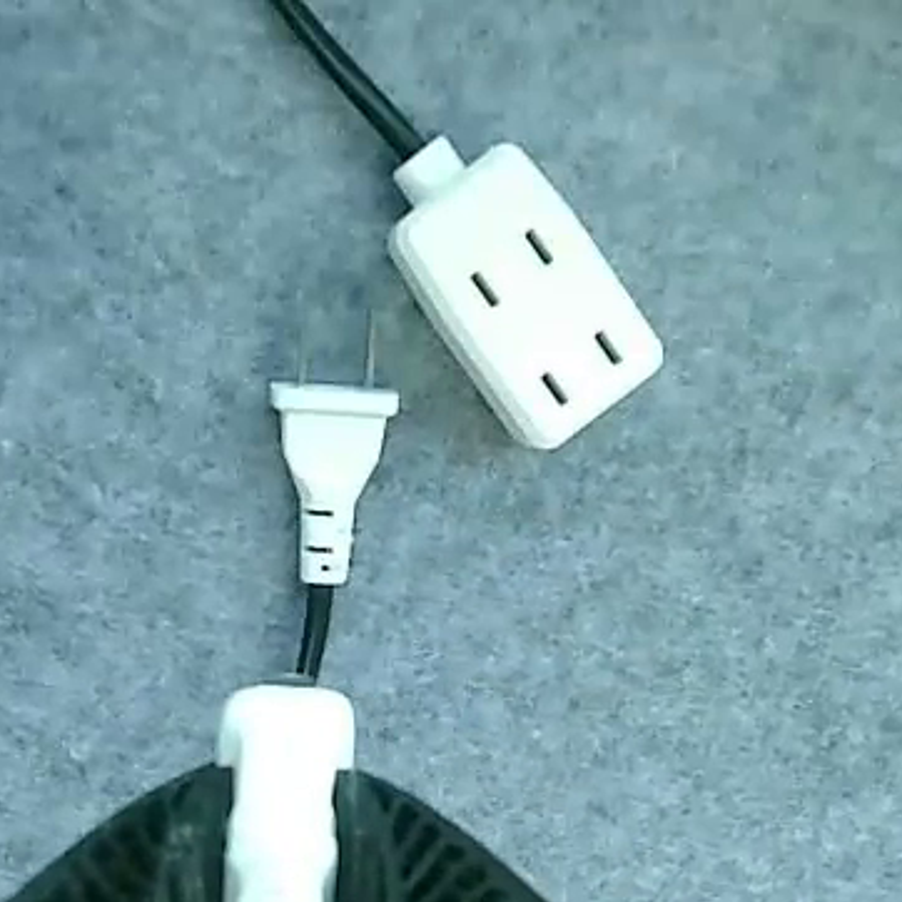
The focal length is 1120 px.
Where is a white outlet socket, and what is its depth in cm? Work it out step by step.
Position in the image: (526, 297)
Endpoints: (422, 152), (603, 411)
Apparent span = sqrt((603 - 422)^2 + (411 - 152)^2) = 316 px
Physical span: about 5.7 cm
Distance = focal length * physical span / apparent span = 1120 * 5.7 / 316 = 20.2 cm
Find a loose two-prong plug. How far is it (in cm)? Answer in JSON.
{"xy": [335, 449], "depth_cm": 21.4}
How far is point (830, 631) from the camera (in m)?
0.25
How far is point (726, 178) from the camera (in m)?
0.22
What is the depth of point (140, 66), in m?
0.20
